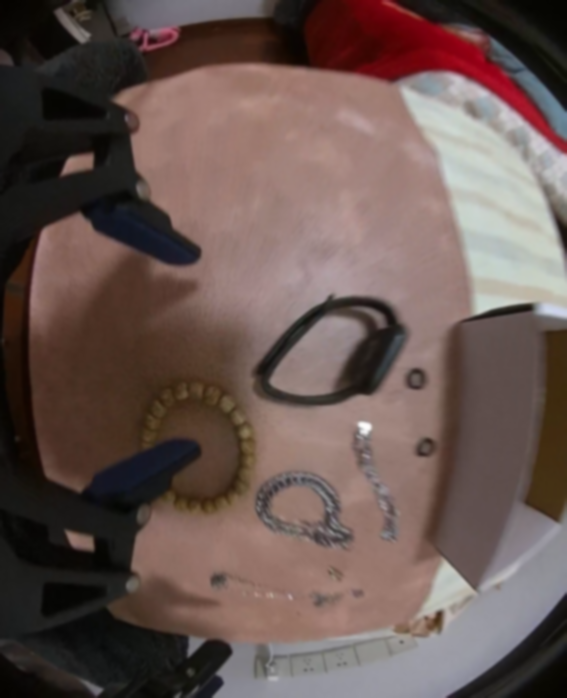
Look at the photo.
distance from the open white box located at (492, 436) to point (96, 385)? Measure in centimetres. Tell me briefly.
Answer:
That's roughly 23.0 centimeters.
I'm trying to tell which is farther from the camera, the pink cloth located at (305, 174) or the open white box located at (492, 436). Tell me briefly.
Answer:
I think the pink cloth.
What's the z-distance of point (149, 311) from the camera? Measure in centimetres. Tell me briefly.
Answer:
That's 13.6 centimeters.
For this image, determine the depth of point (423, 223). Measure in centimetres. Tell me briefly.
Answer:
14.3 centimeters from the camera.
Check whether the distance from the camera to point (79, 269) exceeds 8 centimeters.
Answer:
Yes
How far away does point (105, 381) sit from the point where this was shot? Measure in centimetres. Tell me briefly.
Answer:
About 13.3 centimeters.
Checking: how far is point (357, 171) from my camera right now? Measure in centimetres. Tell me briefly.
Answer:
That's 14.2 centimeters.
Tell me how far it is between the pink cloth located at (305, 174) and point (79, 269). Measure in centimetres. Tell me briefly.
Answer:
Straight line: 15.5 centimeters.
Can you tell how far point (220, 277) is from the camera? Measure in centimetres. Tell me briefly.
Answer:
The depth is 13.7 centimeters.
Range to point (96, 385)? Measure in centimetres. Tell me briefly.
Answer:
Roughly 13.3 centimeters.
